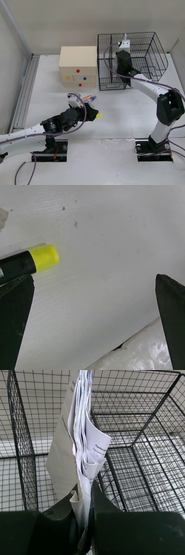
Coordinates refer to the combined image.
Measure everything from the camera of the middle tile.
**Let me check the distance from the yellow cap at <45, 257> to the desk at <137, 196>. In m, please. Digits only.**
0.216

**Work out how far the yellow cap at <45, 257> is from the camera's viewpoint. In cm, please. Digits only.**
27.6

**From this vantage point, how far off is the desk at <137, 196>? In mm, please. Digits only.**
414

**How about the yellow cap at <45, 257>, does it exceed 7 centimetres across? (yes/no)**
No.

